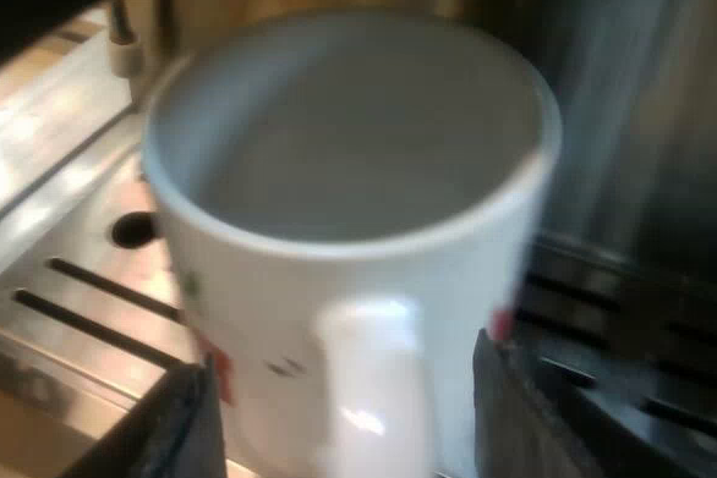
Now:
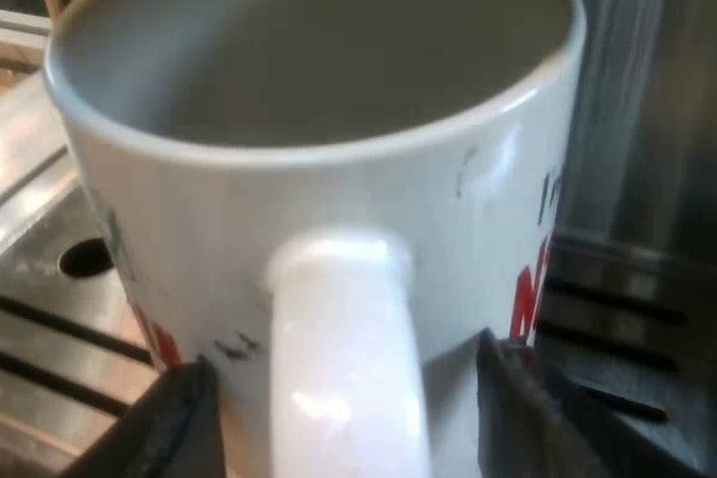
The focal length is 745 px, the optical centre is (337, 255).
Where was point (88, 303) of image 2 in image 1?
[132, 269]
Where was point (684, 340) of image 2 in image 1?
[632, 330]
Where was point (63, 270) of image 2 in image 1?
[111, 239]
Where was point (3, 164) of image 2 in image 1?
[48, 139]
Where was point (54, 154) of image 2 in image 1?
[97, 132]
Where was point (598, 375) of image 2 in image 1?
[559, 355]
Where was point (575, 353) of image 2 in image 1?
[542, 336]
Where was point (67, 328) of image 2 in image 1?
[115, 289]
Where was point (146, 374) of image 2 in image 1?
[184, 333]
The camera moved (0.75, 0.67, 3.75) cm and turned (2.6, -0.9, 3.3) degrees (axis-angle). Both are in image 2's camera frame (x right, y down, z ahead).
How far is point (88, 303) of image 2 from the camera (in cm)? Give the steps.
In image 1: (132, 269)
Lens distortion: small
Corrected for the turn = (132, 269) rotated by (-2.6, 0.9, -3.3) degrees = (146, 314)
Parallax in x = 146 − 88 = 58 px
Pixels from centre = 146 − 337 = -191 px
Depth = (focal length × move right − pixels from centre × move ahead) ÷ parallax = (745 × 0.75 − (-191) × 3.75) ÷ 58 = (558.75 − (-716.25)) ÷ 58 = 1275 ÷ 58 = 22.0 cm
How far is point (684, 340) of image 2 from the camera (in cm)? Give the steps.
In image 1: (632, 330)
Lens distortion: small
Corrected for the turn = (632, 330) rotated by (-2.6, 0.9, -3.3) degrees = (652, 347)
Parallax in x = 652 − 684 = -32 px
Pixels from centre = 652 − 337 = 315 px
Depth = (focal length × move right − pixels from centre × move ahead) ÷ parallax = (745 × 0.75 − 315 × 3.75) ÷ (-32) = (558.75 − 1181.25) ÷ (-32) = -622.5 ÷ (-32) = 19.5 cm
